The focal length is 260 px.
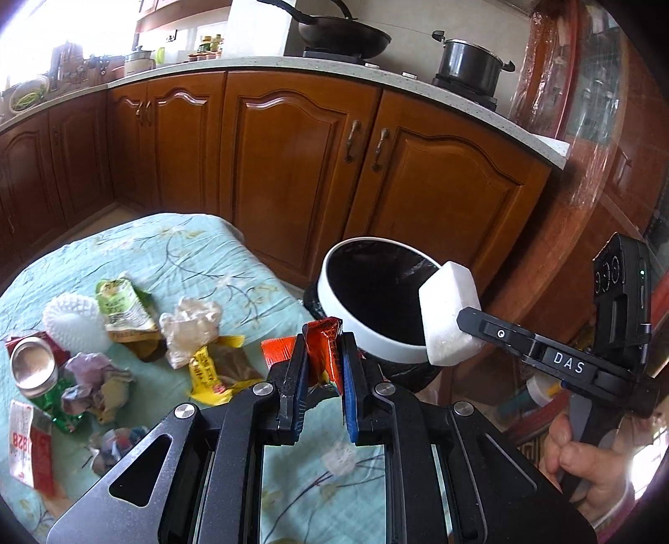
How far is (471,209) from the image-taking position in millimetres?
541

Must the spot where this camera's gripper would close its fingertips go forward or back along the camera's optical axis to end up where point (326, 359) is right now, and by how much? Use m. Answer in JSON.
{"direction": "back", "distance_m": 0.029}

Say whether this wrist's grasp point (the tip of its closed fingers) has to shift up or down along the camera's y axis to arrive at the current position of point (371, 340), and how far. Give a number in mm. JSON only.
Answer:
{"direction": "down", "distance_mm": 29}

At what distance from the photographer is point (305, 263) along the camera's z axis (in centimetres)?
83.8

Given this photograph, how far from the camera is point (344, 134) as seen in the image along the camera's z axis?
0.555m

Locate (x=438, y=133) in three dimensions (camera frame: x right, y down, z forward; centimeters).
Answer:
(26.1, -31.7, 47.4)

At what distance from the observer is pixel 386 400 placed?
2.68 inches

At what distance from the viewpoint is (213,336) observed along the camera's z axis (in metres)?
0.194

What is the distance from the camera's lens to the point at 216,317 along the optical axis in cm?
21.2

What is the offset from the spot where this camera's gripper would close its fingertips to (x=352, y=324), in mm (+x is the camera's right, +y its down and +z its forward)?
(31, 14, 123)

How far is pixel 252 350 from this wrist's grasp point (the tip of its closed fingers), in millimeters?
129

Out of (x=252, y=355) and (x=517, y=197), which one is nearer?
(x=252, y=355)

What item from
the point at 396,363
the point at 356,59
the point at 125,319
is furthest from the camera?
the point at 356,59

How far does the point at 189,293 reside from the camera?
27.2 centimetres

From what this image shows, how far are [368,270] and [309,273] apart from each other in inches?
18.53

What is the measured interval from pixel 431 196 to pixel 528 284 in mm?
349

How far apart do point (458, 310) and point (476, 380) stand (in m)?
0.696

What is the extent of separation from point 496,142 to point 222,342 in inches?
24.69

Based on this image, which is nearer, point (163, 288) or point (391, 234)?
point (163, 288)

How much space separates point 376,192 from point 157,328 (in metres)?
0.570

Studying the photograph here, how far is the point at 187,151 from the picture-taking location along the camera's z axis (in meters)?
0.756

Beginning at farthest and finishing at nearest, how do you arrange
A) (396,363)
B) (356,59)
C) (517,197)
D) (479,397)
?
(479,397)
(356,59)
(517,197)
(396,363)

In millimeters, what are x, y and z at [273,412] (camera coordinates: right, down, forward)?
(-14, 41, 68)

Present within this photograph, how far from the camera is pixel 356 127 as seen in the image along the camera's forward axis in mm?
528

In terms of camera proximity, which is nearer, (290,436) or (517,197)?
(290,436)

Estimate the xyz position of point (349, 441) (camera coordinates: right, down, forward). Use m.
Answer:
(0.023, 0.140, 0.184)

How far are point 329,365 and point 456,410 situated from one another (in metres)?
0.053
